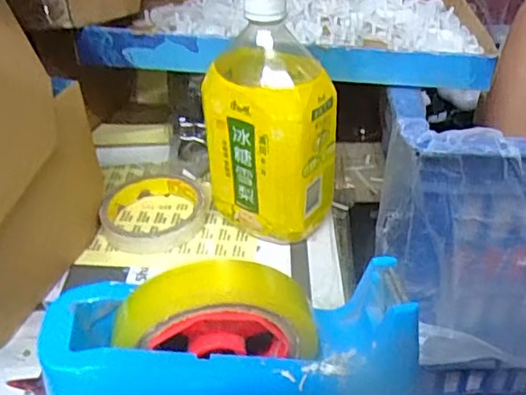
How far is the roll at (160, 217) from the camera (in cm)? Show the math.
Edge pixels: (99, 212), (208, 212)
Real span ≈ 9.6 cm
Apparent span = 208 - 99 = 109 px
Focal length ≈ 570 px
Distance from the camera = focal length * real span / apparent span = 570 * 9.6 / 109 = 50.2 cm
